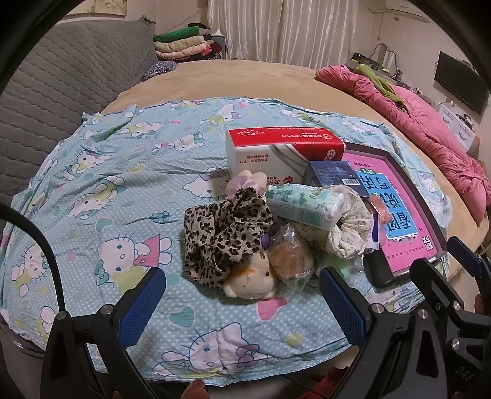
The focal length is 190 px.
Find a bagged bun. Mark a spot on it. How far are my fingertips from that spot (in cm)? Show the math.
Where the fingertips would meet: at (243, 263), depth ≈ 13.1 cm
Bagged bun: at (288, 254), depth ≈ 17.6 cm
Ahead = object depth − fingertip depth = 17.6 − 13.1 = 4.5 cm
Right of the fingertips ≈ 4.4 cm
Down from the fingertips ≈ 0.4 cm
Distance = √(ahead² + right² + down²) = √(4.5² + 4.4² + 0.4²) = 6.3 cm
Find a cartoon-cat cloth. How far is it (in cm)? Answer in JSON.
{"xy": [92, 190], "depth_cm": 26.8}
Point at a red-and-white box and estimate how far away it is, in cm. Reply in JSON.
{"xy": [282, 153], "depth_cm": 24.5}
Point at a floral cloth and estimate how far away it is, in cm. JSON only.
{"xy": [347, 227], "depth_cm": 19.2}
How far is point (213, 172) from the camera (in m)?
0.319
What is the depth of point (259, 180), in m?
0.228
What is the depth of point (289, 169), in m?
0.265
